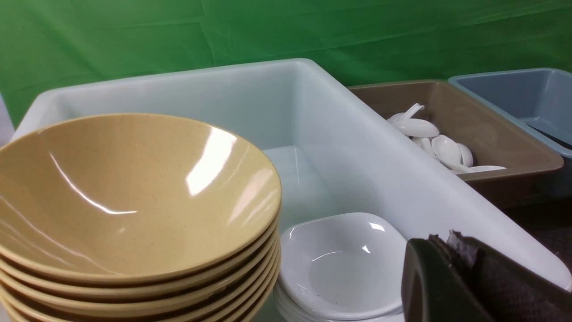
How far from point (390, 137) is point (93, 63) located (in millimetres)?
449

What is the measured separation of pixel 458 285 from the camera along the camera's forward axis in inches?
3.60

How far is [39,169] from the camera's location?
33.8cm

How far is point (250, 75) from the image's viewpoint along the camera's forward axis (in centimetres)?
62.6

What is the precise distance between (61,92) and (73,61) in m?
0.055

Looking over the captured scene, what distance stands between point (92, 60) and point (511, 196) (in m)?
0.604

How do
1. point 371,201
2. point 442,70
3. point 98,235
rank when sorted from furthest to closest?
point 442,70
point 371,201
point 98,235

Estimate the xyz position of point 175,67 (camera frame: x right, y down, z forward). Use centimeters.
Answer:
(-17.3, -15.3, 62.5)

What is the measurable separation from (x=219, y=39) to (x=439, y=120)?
395mm

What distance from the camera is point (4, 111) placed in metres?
0.607

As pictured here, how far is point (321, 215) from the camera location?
0.534 m

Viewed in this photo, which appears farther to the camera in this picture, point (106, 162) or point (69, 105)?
point (69, 105)

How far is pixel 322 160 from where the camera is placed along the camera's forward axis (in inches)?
23.56

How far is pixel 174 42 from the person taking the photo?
607 millimetres

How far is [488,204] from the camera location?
32.3cm

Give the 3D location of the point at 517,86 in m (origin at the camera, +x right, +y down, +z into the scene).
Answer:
(0.421, -0.146, 0.743)

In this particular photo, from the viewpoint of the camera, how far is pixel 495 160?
576 mm

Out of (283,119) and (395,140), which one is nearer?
(395,140)

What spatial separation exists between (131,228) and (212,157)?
9.9cm

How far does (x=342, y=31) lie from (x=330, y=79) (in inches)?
4.60

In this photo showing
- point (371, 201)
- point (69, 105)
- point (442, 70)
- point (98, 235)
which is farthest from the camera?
point (442, 70)

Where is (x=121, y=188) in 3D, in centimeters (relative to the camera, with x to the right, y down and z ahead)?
(-15.7, 2.1, 38.4)

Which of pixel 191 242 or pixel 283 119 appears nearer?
pixel 191 242
